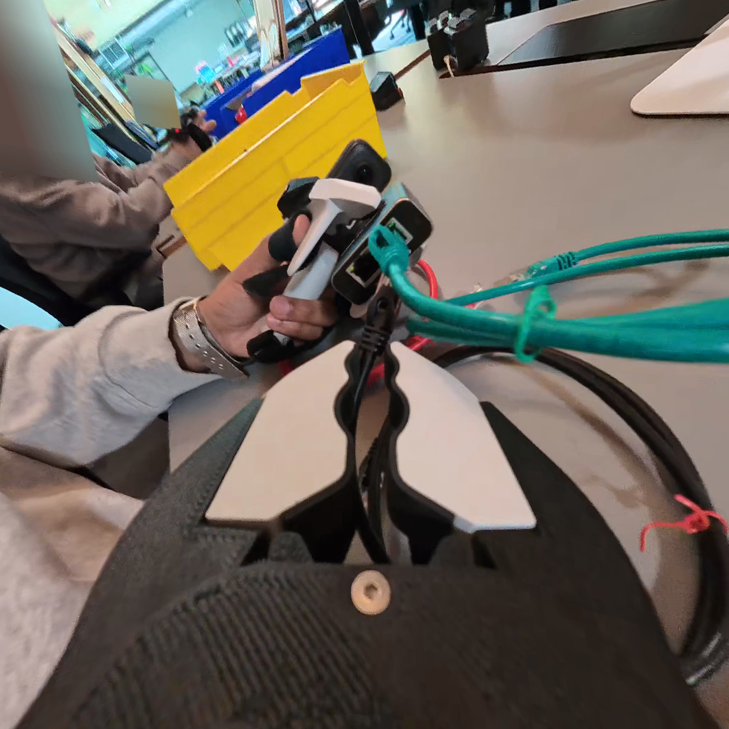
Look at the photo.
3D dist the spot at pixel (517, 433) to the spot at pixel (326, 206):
154 millimetres
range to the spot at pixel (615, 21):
380 millimetres
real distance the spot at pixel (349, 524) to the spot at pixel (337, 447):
114 millimetres
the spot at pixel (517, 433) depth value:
85 millimetres
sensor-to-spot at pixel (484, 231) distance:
269 millimetres
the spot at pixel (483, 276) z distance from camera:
240 millimetres
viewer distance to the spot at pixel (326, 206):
181 millimetres
